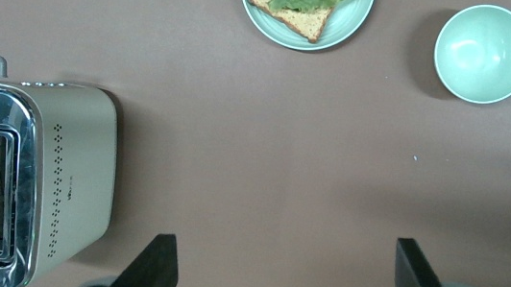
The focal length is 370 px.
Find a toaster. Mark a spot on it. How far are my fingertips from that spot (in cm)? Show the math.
Where the fingertips would meet: at (287, 258), depth ≈ 16.4 cm
Toaster: at (59, 127), depth ≈ 44.6 cm
Forward = object depth − fingertip depth = 44.6 − 16.4 = 28.2 cm
Right of the fingertips ≈ -29.3 cm
Down from the fingertips ≈ -5.1 cm
Total distance = √(forward² + right² + down²) = √(28.2² + (-29.3)² + (-5.1)²) = 41.0 cm
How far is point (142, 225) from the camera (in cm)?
59.7
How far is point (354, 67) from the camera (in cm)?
56.5
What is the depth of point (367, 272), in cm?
58.8
